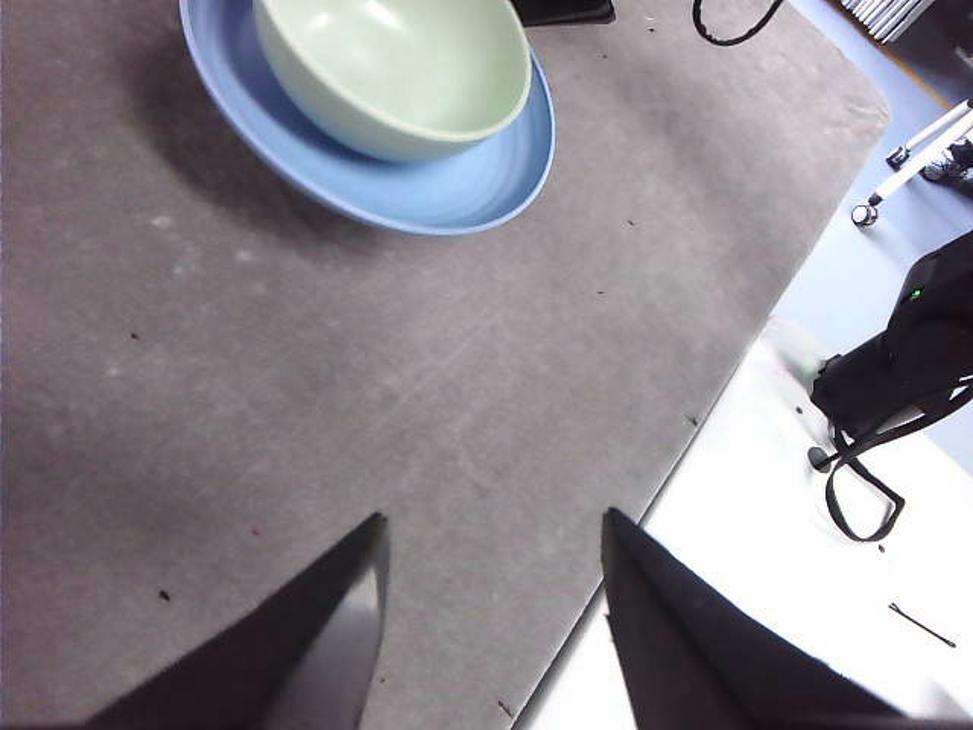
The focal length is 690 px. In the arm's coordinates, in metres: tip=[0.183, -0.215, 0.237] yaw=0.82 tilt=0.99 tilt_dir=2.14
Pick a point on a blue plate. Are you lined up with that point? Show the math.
Blue plate: pixel (472, 190)
Where the gripper would land if it went straight down: (319, 703)
Error right in the picture: about 0.047 m
Error up in the picture: about 0.281 m
Picture right, in the arm's axes = (cos(yaw), sin(yaw)) = (cos(0.82), sin(0.82)) = (0.682, 0.731)
Picture up, in the arm's axes = (-sin(yaw), cos(yaw)) = (-0.731, 0.682)
Move = error right * picture right + error up * picture up = 0.047 * (0.682, 0.731) + 0.281 * (-0.731, 0.682) = (-0.173, 0.226) m
Goal = tip + move = (0.183, -0.215) + (-0.173, 0.226) = (0.010, 0.011) m
Length of the move = sqrt((-0.173)^2 + 0.226^2) = 0.285 m
Lined up (within 0.02 m)? 0.285 >= 0.02, so no
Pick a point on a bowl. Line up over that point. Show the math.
Bowl: pixel (406, 79)
Where the gripper would land if it went straight down: (319, 703)
Error right in the picture: about -0.003 m
Error up in the picture: about 0.347 m
Picture right, in the arm's axes = (cos(yaw), sin(yaw)) = (cos(0.82), sin(0.82)) = (0.682, 0.731)
Picture up, in the arm's axes = (-sin(yaw), cos(yaw)) = (-0.731, 0.682)
Move = error right * picture right + error up * picture up = -0.003 * (0.682, 0.731) + 0.347 * (-0.731, 0.682) = (-0.256, 0.234) m
Goal = tip + move = (0.183, -0.215) + (-0.256, 0.234) = (-0.073, 0.019) m
Length of the move = sqrt((-0.256)^2 + 0.234^2) = 0.347 m
Lined up already (within 0.02 m)? 0.347 >= 0.02, so no
